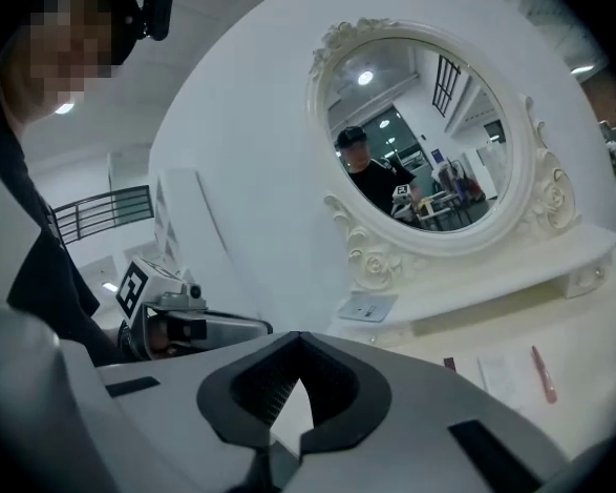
Input: Distance from camera to the point at column 347, row 223: does it exceed 80 centimeters? Yes or no?
Output: No.
Input: Distance from camera to the point at column 341, row 225: does it exceed 80 centimeters? Yes or no?
Output: No.
Input: Distance from camera to the point at column 161, row 249: does it exceed 60 centimeters? Yes or no?
Output: Yes.
Input: Distance from camera to the point at column 185, row 209: does it exceed 140 centimeters? Yes or no?
Output: No.
Input: Distance from camera to the point at column 266, row 111: does it exceed 110 centimeters? Yes or no?
Output: No.
